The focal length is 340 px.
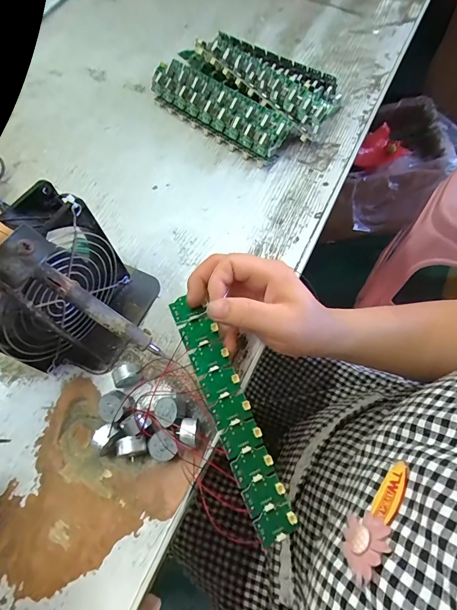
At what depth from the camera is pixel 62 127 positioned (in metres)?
0.463

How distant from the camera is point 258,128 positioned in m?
0.395

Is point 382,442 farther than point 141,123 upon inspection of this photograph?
No

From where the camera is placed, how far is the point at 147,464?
28.1 centimetres

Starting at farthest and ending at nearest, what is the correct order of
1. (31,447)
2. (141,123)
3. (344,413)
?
1. (141,123)
2. (344,413)
3. (31,447)

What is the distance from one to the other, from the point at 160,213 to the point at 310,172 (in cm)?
18.3

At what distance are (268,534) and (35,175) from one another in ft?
1.507

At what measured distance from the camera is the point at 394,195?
0.981 metres

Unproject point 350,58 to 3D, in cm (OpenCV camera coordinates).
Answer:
(17.6, -35.6, 49.3)

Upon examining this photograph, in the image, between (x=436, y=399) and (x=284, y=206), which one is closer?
(x=436, y=399)

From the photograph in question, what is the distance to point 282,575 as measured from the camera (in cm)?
34.9

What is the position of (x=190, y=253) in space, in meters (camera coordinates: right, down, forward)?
(-0.041, -0.054, 0.364)

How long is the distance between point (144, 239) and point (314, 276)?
43.71 inches

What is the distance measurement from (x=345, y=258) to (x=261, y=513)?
118.4 cm

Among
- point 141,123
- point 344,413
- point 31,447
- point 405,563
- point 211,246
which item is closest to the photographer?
point 405,563

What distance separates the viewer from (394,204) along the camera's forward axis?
100.9 centimetres

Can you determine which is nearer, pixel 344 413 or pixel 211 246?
pixel 211 246

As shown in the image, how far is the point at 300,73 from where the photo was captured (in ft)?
1.481

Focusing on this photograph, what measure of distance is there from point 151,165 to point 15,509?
1.240 ft

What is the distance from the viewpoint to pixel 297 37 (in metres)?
0.512

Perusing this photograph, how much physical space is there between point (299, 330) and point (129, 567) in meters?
0.213

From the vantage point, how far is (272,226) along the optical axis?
0.373m

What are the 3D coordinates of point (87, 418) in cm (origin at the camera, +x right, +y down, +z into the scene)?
(-12.3, 9.9, 29.8)
